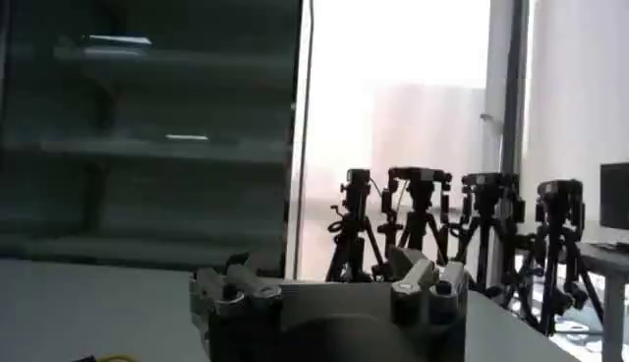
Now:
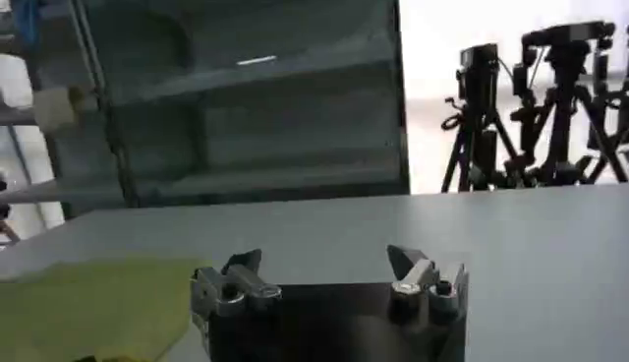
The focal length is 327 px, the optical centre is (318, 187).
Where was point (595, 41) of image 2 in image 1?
[439, 184]
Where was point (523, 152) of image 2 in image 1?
[387, 260]
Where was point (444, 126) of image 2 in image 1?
[330, 229]
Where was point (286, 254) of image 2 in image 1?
[131, 312]
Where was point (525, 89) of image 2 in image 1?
[389, 209]
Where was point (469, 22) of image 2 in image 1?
[361, 149]
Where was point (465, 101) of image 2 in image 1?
[347, 211]
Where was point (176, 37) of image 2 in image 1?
[101, 102]
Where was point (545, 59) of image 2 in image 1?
[407, 189]
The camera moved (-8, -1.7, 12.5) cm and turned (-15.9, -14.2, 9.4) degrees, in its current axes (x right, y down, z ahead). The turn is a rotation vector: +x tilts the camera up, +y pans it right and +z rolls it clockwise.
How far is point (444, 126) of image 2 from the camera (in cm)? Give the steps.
Match in image 1: (330, 229)
Lens distortion: small
With the camera's turn undone = (330, 229) rotated by (15.9, 14.2, -9.4) degrees = (413, 128)
Shift in x = 413 - 444 = -31 px
Pixels from centre = 413 - 318 = 95 px
Depth = (focal length · move right - pixels from centre · move ahead) / shift = (327 · (-8) - 95 · 12.5) / (-31) = (-2616 - 1187.5) / (-31) = -3803.5 / (-31) = 122.7 cm
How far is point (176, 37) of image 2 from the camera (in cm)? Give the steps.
Match in image 1: (101, 102)
Lens distortion: small
With the camera's turn undone = (101, 102) rotated by (15.9, 14.2, -9.4) degrees = (172, 45)
Shift in y = 45 - 37 = 8 px, too small to triangulate
Depth ≈ 139.6 cm
